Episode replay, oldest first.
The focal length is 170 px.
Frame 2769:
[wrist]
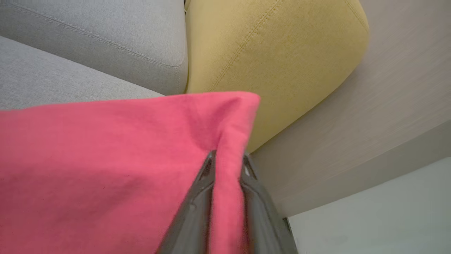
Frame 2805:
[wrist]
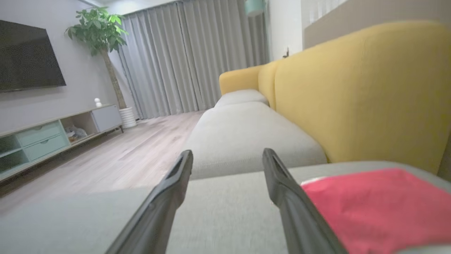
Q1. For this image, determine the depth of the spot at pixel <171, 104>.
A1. About 374.4 centimeters

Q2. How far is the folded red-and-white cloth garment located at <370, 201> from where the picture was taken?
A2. About 19.6 centimeters

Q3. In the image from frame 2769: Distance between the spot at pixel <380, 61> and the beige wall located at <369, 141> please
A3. About 19.9 centimeters

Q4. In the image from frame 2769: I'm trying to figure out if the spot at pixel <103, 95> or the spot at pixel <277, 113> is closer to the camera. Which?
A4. The spot at pixel <103, 95>

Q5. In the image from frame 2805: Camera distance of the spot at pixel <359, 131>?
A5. About 48.3 centimeters

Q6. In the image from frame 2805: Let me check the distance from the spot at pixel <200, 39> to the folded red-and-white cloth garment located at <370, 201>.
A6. About 372.8 centimeters

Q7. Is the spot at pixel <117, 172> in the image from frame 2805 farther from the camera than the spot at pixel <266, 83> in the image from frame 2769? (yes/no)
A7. Yes

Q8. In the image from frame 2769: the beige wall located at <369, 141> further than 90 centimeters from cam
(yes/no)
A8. No

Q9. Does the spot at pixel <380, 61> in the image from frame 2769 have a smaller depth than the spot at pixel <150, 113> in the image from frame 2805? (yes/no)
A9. Yes

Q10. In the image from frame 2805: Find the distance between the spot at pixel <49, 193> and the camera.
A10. About 128.7 centimeters

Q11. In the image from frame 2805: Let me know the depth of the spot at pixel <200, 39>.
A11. About 327.7 centimeters

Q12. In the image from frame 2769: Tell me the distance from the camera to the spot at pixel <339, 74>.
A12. About 39.5 centimeters

